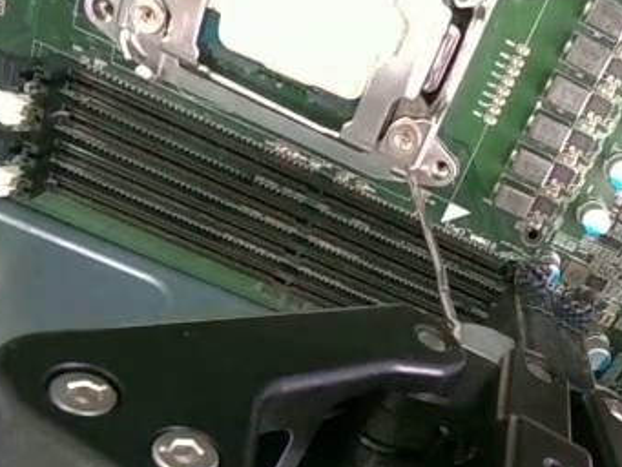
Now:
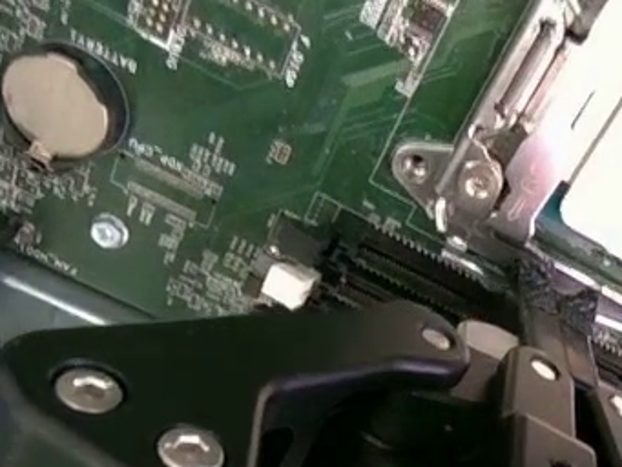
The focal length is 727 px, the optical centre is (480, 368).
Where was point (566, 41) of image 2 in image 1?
out of view
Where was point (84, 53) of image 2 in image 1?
out of view
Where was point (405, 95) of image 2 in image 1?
out of view
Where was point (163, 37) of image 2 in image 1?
out of view
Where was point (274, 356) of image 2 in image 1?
on the gripper
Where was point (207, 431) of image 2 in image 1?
on the gripper
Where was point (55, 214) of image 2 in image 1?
out of view
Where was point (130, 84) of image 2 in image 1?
out of view
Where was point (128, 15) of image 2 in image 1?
out of view
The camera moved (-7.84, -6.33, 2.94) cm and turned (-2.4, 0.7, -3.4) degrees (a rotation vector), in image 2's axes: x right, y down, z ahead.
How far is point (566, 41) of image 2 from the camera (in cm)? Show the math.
Match in image 1: out of view, so can't triangulate
Estimated depth ≈ 12.8 cm
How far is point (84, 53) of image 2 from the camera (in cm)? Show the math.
Match in image 1: out of view, so can't triangulate
Estimated depth ≈ 13.7 cm
